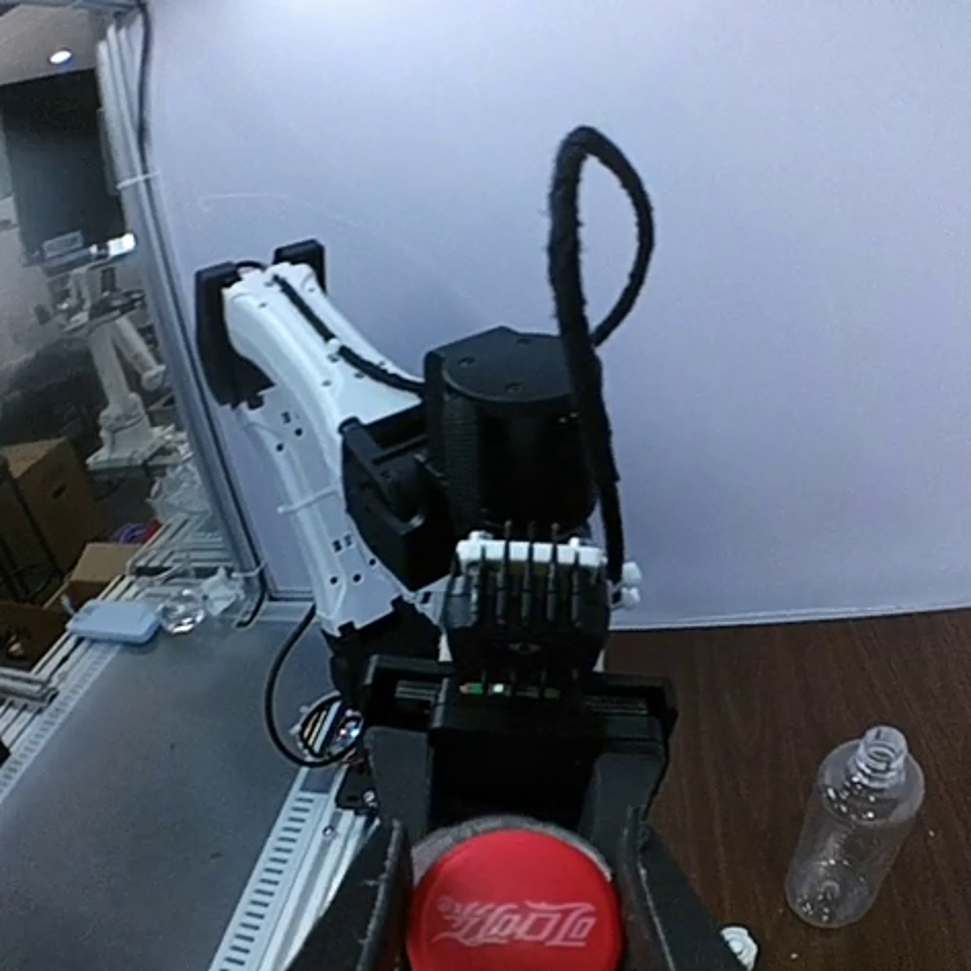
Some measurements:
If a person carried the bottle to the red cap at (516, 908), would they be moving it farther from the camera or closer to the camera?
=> Closer.
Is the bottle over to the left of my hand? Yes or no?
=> No.
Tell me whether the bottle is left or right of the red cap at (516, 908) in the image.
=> Right.
